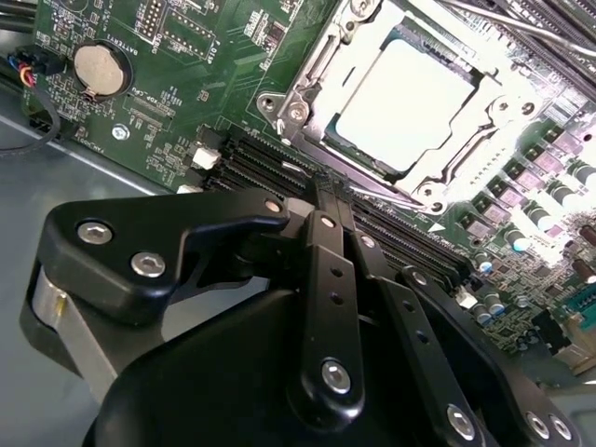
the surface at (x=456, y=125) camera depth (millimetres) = 152
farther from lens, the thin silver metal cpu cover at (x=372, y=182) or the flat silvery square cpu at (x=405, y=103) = thin silver metal cpu cover
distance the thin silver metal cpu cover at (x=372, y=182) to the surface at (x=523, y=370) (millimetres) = 157
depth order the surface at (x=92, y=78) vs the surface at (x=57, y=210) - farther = surface at (x=92, y=78)
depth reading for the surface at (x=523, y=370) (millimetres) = 221
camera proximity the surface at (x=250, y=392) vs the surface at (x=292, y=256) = surface at (x=250, y=392)
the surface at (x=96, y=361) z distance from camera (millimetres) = 65
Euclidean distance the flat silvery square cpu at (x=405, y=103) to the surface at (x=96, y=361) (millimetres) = 135
